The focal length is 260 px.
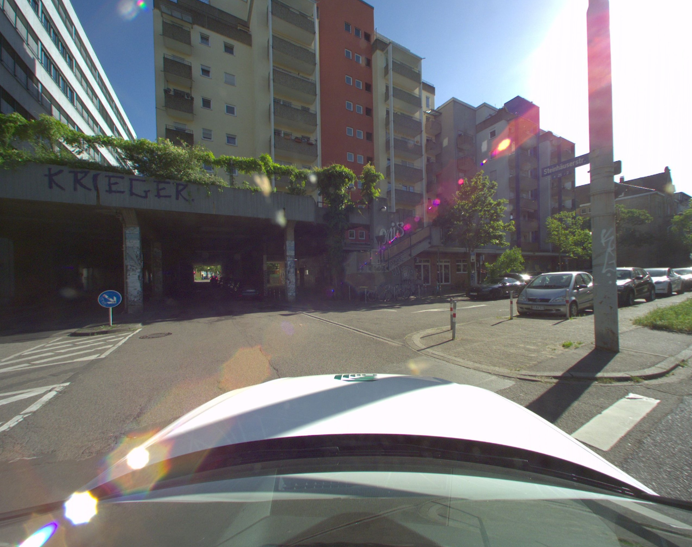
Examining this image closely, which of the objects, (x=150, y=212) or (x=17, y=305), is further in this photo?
(x=17, y=305)

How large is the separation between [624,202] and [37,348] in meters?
67.2

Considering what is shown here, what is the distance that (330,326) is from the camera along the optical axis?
8.74m

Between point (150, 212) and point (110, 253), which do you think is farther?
point (110, 253)

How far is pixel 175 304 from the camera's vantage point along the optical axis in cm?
1843

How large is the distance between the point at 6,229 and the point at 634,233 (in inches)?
2449

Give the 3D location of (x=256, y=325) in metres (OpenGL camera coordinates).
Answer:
(-3.13, -1.81, -9.34)

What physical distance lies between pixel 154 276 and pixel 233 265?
26.6 metres

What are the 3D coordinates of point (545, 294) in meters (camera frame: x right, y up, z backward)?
(6.89, -0.73, -8.91)

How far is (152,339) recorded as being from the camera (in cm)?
773

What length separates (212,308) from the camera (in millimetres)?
15650

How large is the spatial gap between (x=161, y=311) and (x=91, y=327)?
5.01 metres

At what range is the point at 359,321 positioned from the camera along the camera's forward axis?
9.40 m

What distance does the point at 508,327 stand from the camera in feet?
23.5

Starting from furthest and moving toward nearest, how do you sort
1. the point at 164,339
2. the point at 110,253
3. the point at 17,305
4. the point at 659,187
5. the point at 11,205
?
the point at 659,187
the point at 110,253
the point at 17,305
the point at 11,205
the point at 164,339

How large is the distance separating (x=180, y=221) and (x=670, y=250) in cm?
6214

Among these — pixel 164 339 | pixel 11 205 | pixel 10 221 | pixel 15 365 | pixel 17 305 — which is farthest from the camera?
pixel 17 305

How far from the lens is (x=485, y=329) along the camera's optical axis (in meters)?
7.15

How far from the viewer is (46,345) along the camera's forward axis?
25.1 feet

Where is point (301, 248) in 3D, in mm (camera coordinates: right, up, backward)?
(-4071, 2266, -24689)

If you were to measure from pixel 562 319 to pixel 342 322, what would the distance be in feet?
22.6

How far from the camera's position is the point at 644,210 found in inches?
1354

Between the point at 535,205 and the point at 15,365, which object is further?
the point at 535,205
